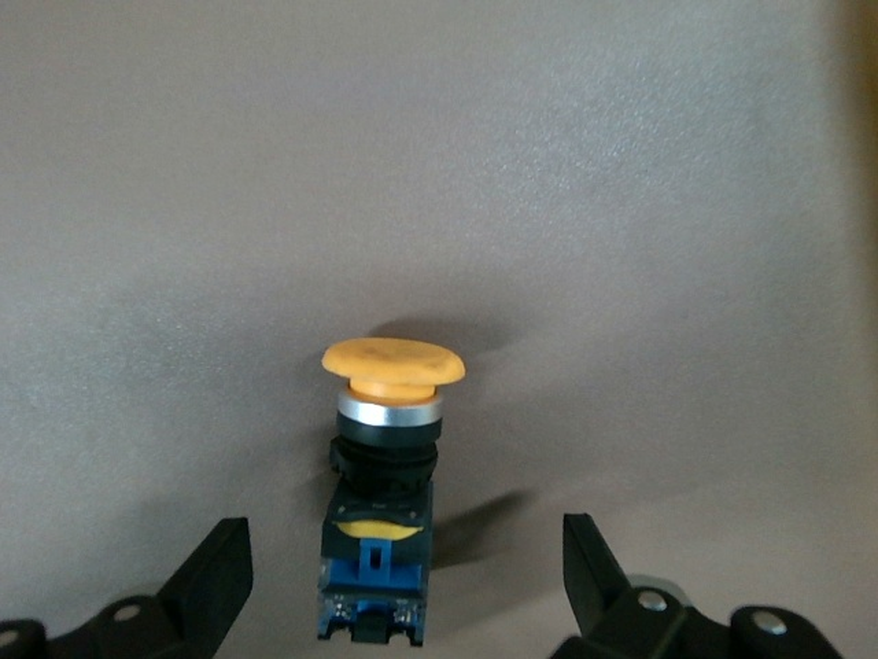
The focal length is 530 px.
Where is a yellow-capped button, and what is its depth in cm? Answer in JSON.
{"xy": [391, 371], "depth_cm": 14.0}
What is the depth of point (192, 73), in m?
0.153
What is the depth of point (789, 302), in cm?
16.2
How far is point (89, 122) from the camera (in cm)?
15.5
